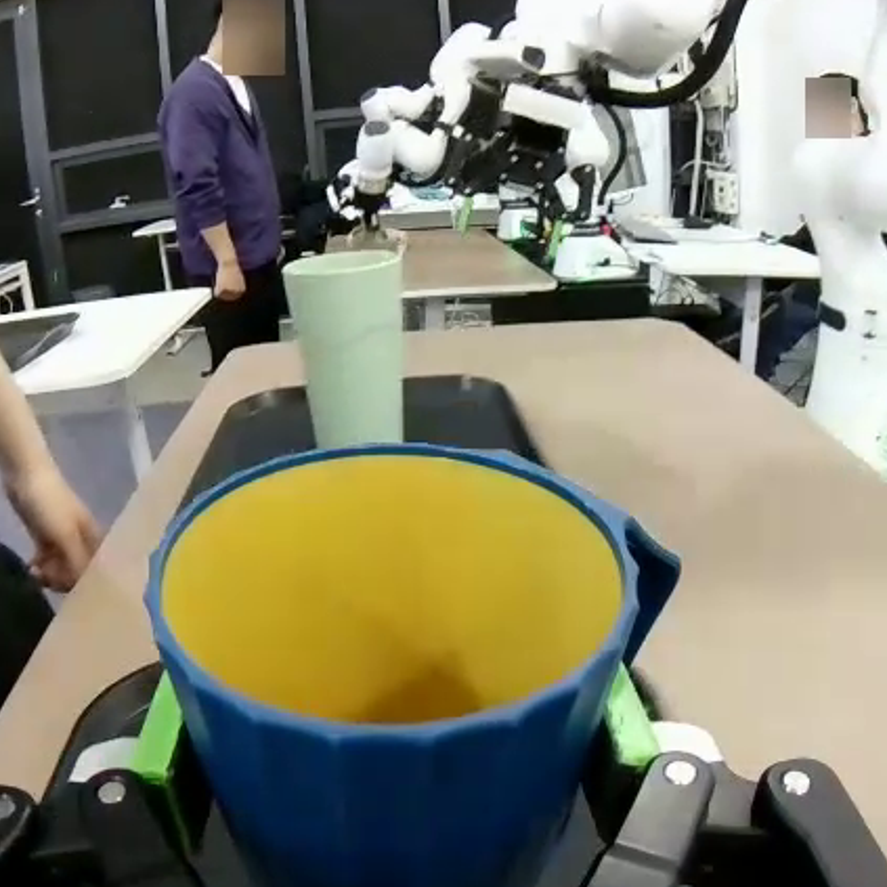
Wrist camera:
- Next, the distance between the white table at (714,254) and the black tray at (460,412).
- About 65.7 inches.
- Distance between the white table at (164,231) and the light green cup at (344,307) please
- About 147.2 inches.
